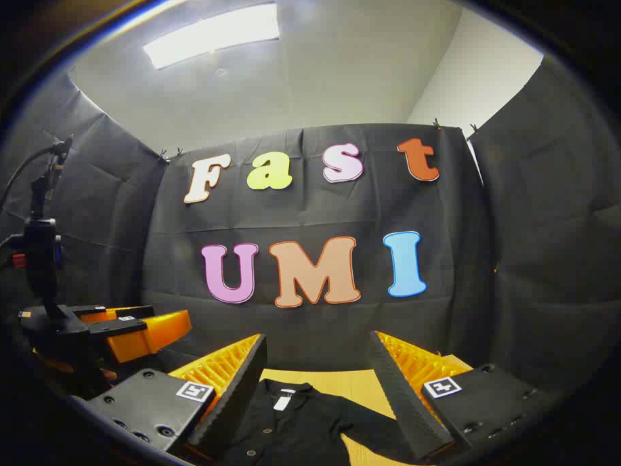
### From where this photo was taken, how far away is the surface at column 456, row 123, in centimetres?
Around 114.4 centimetres.

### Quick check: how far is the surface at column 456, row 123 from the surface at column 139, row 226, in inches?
Roughly 83.4 inches in a straight line.

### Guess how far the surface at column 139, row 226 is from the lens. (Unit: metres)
Maybe 0.944 metres.

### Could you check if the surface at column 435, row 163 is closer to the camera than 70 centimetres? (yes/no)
no

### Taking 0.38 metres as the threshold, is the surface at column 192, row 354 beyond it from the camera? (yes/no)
yes

